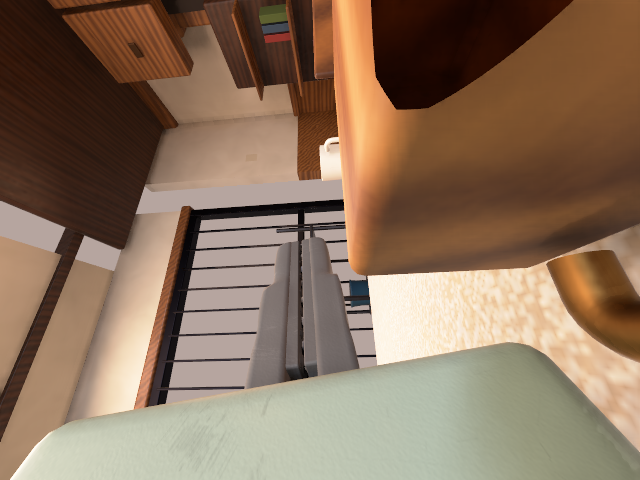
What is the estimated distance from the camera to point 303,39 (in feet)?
6.342

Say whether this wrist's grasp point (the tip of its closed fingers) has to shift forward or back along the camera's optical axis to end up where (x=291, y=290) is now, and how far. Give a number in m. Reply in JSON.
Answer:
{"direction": "back", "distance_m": 0.053}

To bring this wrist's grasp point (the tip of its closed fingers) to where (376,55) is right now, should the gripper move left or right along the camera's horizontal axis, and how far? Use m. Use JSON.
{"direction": "right", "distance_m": 0.029}

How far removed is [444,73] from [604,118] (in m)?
0.090

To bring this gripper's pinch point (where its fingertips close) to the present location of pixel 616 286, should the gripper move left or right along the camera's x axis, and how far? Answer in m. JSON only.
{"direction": "right", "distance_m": 0.052}

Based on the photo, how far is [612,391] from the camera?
66 millimetres

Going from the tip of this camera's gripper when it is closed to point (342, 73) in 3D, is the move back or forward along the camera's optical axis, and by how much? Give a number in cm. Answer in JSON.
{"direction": "back", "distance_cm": 9.4}

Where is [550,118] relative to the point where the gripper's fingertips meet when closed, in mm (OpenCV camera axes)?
(26, -2, -117)

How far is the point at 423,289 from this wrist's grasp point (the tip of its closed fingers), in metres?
0.135

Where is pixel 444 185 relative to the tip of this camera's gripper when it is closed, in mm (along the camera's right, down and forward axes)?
(22, 1, -110)

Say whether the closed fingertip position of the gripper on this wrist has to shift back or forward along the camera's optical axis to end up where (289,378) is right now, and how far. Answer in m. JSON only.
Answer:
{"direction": "back", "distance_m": 0.074}

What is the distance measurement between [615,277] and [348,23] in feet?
0.163

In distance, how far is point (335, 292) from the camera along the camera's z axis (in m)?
0.076

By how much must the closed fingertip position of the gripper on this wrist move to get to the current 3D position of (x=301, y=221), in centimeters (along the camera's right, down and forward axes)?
(-17.0, -17.4, 216.5)

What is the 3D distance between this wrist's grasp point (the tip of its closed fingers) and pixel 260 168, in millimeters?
2660

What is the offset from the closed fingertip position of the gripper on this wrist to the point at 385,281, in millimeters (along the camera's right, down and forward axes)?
(114, 72, 241)

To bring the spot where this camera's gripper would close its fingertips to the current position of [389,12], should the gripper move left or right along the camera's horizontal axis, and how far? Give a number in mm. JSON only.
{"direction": "right", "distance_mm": 30}

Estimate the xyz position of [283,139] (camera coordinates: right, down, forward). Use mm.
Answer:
(-423, -1165, 2737)

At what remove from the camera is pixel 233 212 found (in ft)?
7.620

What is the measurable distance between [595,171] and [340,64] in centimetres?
4.1
